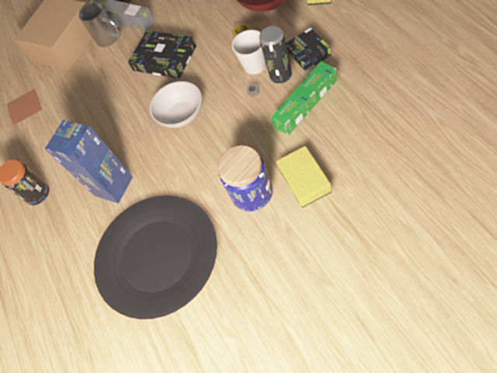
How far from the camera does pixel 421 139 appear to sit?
1.021m

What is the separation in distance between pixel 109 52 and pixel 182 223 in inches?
22.53

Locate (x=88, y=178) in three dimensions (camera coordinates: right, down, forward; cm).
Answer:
(-32.3, -1.6, 102.1)

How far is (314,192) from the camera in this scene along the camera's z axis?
0.979 m

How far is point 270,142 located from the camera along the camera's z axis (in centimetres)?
109.6

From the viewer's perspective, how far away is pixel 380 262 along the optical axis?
3.025 ft

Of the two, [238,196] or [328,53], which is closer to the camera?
[238,196]

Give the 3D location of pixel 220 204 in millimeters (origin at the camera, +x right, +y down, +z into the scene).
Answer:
(-59, 38, 1051)

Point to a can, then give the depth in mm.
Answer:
[276, 54], 1079 mm

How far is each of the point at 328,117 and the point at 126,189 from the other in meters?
0.469

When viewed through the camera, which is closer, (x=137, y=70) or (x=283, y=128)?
(x=283, y=128)

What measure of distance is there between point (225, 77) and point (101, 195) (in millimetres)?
401

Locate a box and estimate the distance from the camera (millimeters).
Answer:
[304,98], 1080 millimeters

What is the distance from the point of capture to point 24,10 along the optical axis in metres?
1.508

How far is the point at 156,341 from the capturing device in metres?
0.943

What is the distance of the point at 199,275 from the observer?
97.3cm

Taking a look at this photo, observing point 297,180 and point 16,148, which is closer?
point 297,180

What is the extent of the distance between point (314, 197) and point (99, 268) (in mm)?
454

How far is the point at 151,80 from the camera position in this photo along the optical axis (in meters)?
1.260
